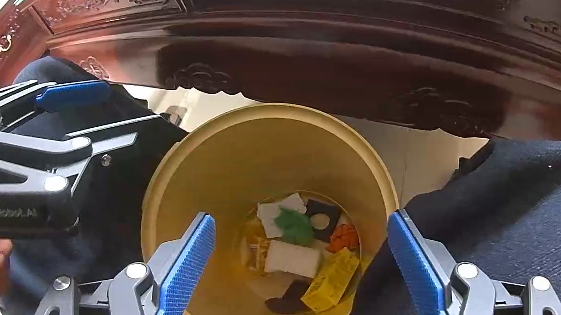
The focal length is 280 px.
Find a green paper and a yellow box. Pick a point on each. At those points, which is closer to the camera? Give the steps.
Green paper: pixel (296, 227), depth ≈ 48.2 cm
Yellow box: pixel (327, 290), depth ≈ 36.8 cm
Comparison: 36.8 < 48.2
Answer: yellow box
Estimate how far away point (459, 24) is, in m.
0.199
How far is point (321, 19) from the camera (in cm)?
24.5
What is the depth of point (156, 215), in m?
0.298
